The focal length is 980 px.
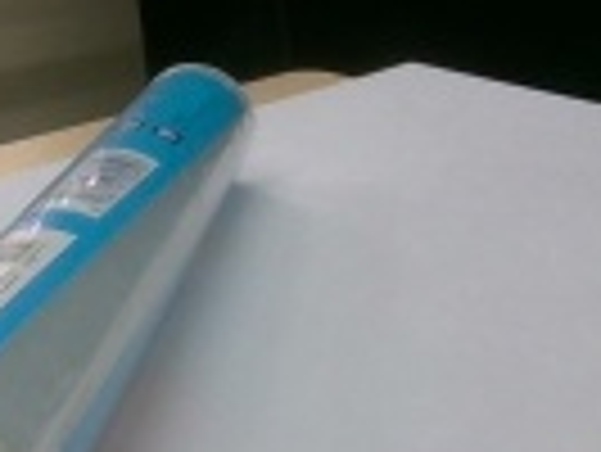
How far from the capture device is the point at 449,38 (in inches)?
46.49

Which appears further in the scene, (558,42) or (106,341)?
(558,42)

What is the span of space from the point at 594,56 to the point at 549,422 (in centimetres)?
79.5

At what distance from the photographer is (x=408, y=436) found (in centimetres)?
30.1

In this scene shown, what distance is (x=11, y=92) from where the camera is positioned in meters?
1.80

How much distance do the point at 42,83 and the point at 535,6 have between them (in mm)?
1073

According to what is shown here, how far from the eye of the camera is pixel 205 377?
1.076 ft

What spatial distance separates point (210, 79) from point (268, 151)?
0.282 ft

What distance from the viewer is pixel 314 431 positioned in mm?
303

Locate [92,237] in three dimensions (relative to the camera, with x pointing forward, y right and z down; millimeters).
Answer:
(298, -64, 4)

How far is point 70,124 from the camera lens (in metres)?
1.93

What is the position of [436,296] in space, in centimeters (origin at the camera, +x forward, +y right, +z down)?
(38.8, 5.2, 2.8)

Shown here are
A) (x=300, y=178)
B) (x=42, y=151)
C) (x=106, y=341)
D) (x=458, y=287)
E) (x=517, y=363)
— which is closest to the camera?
(x=106, y=341)

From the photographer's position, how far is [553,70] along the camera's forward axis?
42.49 inches

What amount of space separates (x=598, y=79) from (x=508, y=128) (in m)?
0.50

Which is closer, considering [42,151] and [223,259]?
[223,259]

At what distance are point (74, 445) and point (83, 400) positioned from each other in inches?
0.51

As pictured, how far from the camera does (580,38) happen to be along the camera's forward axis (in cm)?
104.5

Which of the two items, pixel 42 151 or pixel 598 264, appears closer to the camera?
pixel 598 264

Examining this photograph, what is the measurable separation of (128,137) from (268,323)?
9.1 cm

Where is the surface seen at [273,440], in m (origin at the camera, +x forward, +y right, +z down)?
(0.297, -0.009, 0.065)

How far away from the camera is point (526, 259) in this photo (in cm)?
42.1

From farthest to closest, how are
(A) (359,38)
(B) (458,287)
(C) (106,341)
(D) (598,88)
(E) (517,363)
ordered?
(A) (359,38), (D) (598,88), (B) (458,287), (E) (517,363), (C) (106,341)
